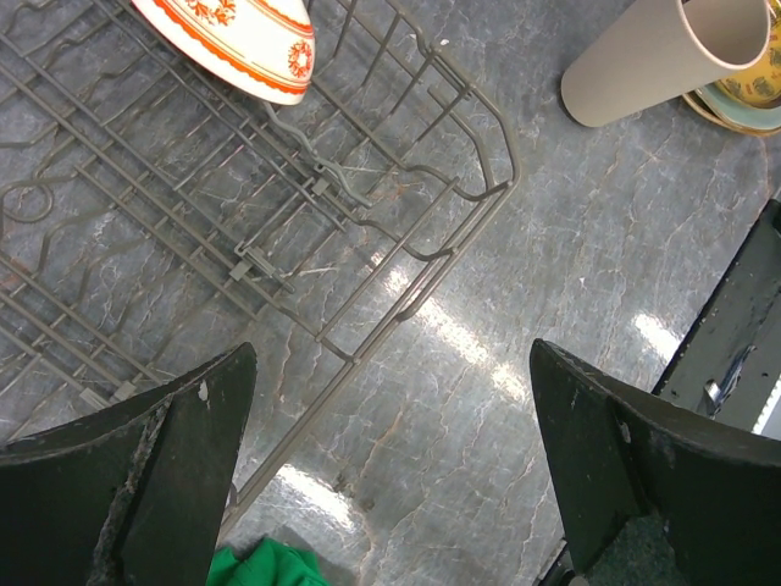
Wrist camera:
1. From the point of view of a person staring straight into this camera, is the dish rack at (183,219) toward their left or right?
right
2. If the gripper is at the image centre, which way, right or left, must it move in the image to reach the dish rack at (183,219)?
left
